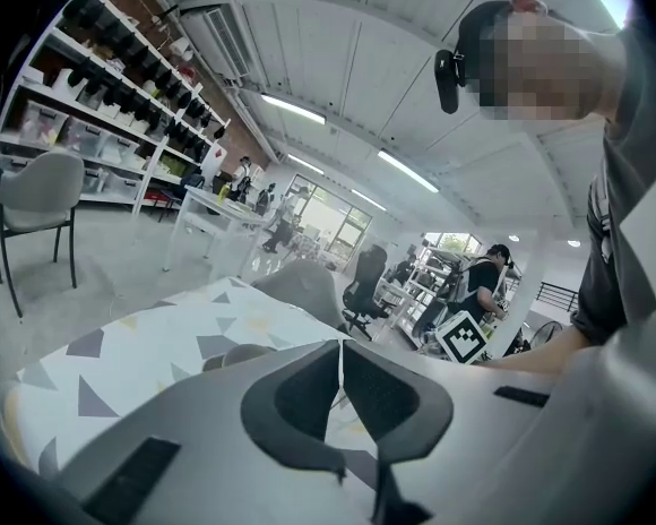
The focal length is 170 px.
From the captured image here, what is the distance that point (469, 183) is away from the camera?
211.8 centimetres

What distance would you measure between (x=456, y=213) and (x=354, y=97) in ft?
9.772

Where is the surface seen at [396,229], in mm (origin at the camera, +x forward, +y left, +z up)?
(4152, -1763, 858)

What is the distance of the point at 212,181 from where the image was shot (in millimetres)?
2826

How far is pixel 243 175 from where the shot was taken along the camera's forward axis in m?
3.431

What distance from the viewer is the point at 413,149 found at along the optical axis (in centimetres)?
226.3

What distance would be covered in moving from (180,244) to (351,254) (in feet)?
11.174

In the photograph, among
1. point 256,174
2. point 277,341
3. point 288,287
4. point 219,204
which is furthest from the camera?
point 256,174

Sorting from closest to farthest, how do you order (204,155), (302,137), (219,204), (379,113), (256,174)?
(219,204), (379,113), (204,155), (302,137), (256,174)

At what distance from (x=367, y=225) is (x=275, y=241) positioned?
7.327 feet

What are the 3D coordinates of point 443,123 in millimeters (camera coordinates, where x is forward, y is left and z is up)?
(1447, -1395, 1686)

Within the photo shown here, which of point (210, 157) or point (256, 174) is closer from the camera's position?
point (210, 157)

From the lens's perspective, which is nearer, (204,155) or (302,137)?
(204,155)

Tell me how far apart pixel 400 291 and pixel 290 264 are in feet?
8.880

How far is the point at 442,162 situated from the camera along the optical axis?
210.1 centimetres

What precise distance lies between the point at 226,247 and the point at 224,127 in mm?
2657

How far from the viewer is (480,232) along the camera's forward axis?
2818 mm

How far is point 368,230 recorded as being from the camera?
4171 millimetres

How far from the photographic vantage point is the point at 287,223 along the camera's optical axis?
364.0cm

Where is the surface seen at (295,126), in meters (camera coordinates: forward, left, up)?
(3.261, 0.783, 3.127)

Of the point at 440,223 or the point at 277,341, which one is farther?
the point at 440,223

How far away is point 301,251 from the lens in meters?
3.619

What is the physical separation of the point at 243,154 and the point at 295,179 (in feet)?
5.282
